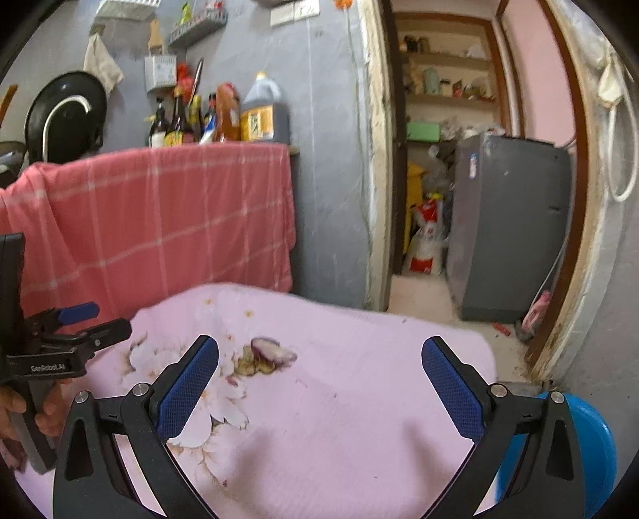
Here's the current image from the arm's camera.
Camera distance of the purple onion scrap at column 270, row 351? Report lengths in millimeters.
=> approximately 240 mm
Looking at this photo, what's the depth of the grey fridge at column 507, row 223? Report lengths in millimeters.
=> approximately 771 mm
Does the camera see the spot at pixel column 456, row 277 from a shorter distance than the pink flowered tablecloth at column 360, row 399?
=> no
